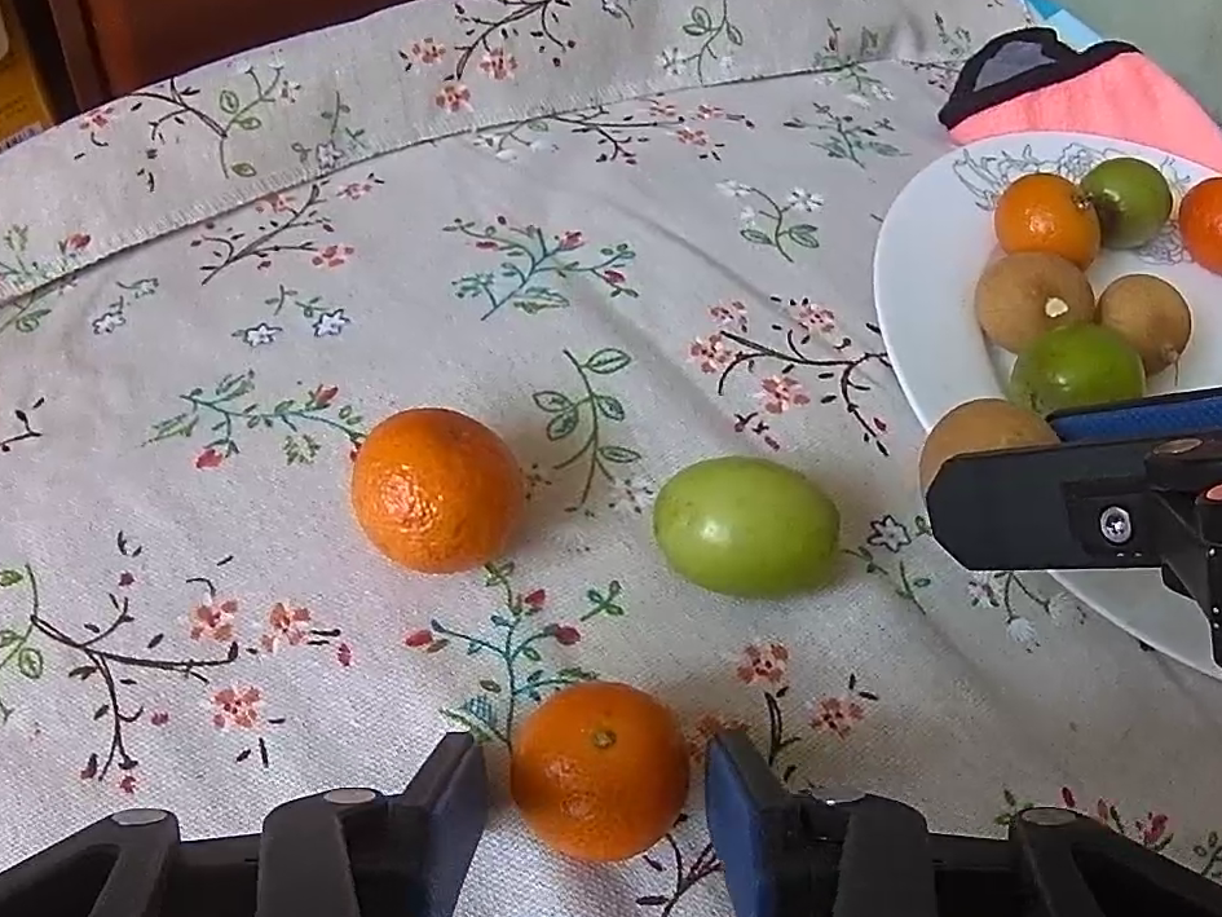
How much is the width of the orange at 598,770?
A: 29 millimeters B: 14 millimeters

A

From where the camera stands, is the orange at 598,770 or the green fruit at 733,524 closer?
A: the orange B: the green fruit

A

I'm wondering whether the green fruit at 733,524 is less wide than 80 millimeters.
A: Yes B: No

A

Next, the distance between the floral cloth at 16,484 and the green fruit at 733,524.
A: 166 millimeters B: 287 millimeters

A

